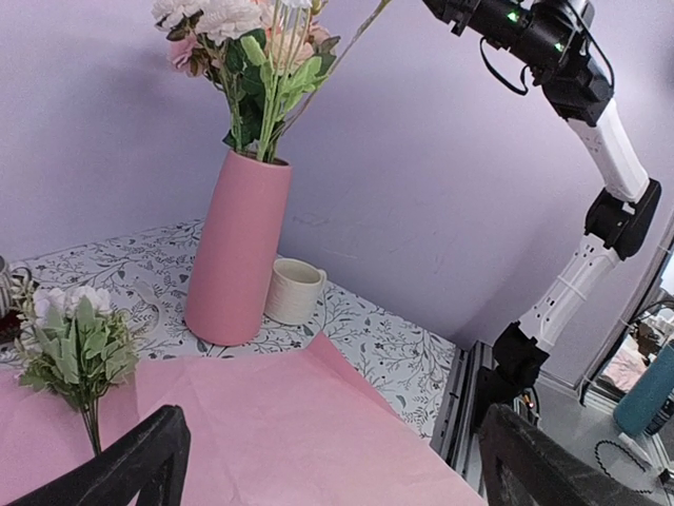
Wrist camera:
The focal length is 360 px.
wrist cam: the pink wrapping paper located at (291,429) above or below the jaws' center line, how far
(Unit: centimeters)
down by 28.6
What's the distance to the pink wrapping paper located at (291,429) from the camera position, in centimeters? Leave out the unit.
40.1
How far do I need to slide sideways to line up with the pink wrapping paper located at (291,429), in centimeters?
left by 5.3
